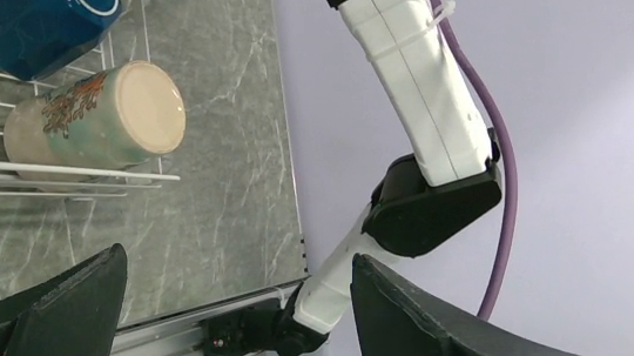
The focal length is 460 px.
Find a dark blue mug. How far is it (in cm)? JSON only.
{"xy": [51, 8], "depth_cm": 34.4}
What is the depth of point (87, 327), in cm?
11.7
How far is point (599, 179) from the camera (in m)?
0.711
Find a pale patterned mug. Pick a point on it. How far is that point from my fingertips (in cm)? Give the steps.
Where the fingertips would meet: at (238, 260), depth ≈ 14.9 cm
Pale patterned mug: at (119, 118), depth ≈ 32.9 cm
Ahead = object depth - fingertip depth = 32.9 - 14.9 = 18.0 cm
Right of the fingertips ≈ -9.3 cm
Down from the fingertips ≈ -8.1 cm
Straight-line distance = √(ahead² + right² + down²) = √(18.0² + (-9.3)² + (-8.1)²) = 21.8 cm
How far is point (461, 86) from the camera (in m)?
0.376
